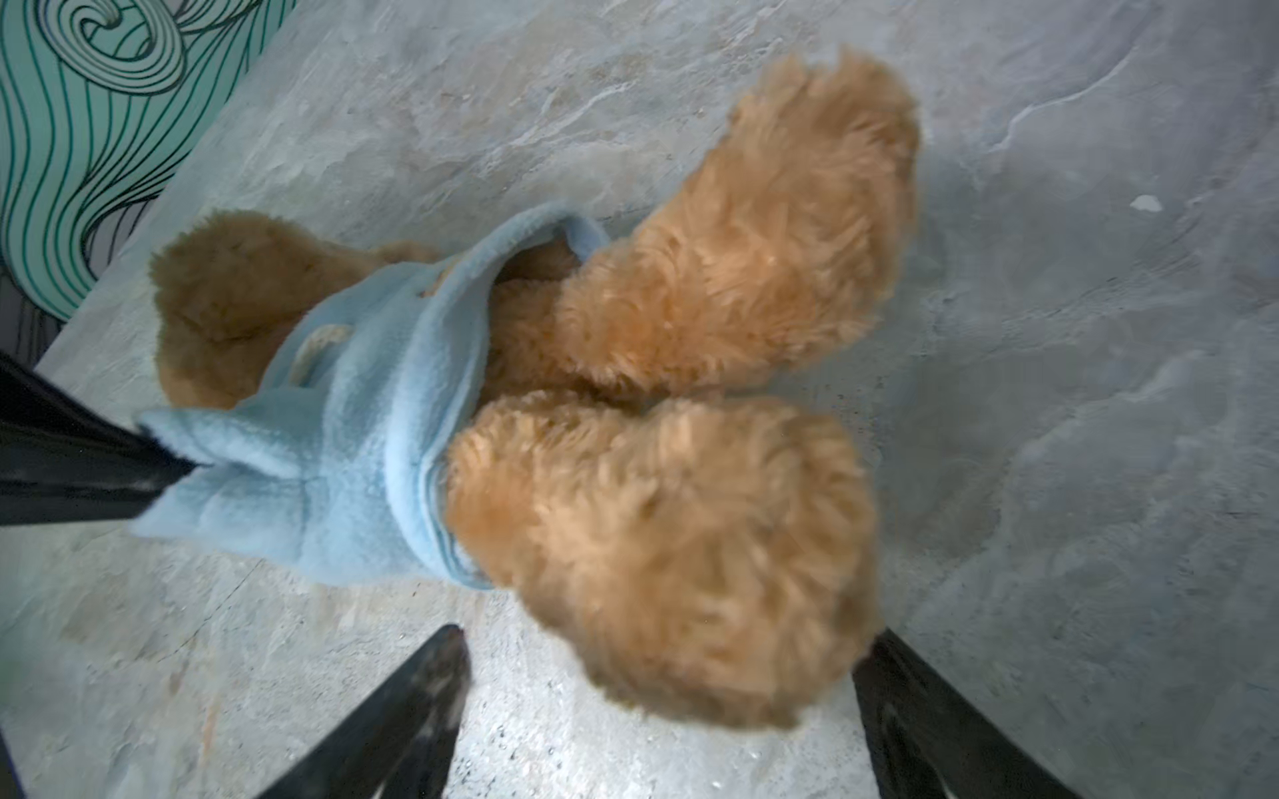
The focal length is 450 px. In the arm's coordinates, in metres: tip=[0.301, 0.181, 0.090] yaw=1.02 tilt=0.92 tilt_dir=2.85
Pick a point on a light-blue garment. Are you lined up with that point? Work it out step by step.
Light-blue garment: pixel (360, 443)
Spot straight below the gripper: (652, 649)
Gap right in the picture ≈ -0.074 m
Gap up in the picture ≈ 0.044 m
Picture right, in the arm's axes = (cos(yaw), sin(yaw)) = (cos(1.02), sin(1.02)) = (0.523, 0.852)
Picture up, in the arm's axes = (-sin(yaw), cos(yaw)) = (-0.852, 0.523)
Move = gap right × picture right + gap up × picture up = -0.074 × (0.523, 0.852) + 0.044 × (-0.852, 0.523) = (-0.076, -0.040) m
New position = tip + move = (0.301, 0.181) + (-0.076, -0.040) = (0.225, 0.141) m
Length of the move = √((-0.076)² + (-0.040)²) = 0.086 m
Lined up (within 0.02 m)? 0.086 ≥ 0.02, so no
